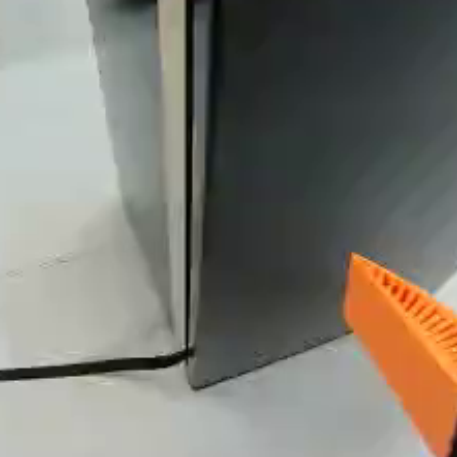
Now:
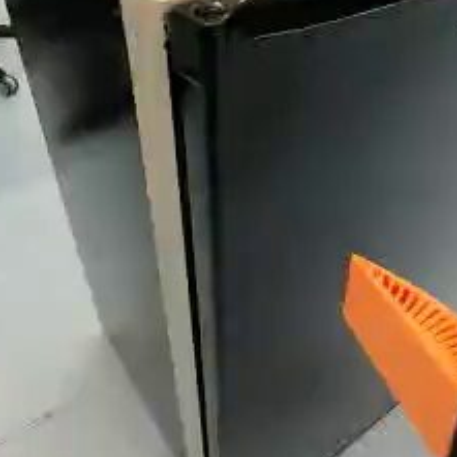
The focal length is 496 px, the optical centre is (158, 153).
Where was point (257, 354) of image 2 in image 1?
[243, 235]
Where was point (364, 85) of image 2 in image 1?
out of view
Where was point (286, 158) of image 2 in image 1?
[299, 35]
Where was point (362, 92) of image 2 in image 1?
out of view
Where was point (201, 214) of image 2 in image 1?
[201, 80]
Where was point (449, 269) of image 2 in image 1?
out of view
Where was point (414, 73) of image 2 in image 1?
out of view
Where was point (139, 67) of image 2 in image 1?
out of view
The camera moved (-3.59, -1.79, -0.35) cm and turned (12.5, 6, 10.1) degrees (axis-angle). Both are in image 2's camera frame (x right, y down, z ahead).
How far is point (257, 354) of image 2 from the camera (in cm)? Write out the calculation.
In image 1: (243, 235)
Lens distortion: small
Corrected for the turn = (243, 235) rotated by (-12.5, -6, -10.1) degrees = (217, 337)
Shift in x = 217 − 257 = -40 px
Pixels from centre = 217 − 158 = 59 px
Depth = (focal length × move right − pixels from centre × move ahead) ÷ shift = (496 × (-3.59) − 59 × (-0.35)) ÷ (-40) = (-1780.64 − (-20.65)) ÷ (-40) = -1759.99 ÷ (-40) = 44.0 cm
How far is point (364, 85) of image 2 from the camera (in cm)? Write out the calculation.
In image 1: out of view, so can't triangulate
Depth by eye ≈ 30.8 cm
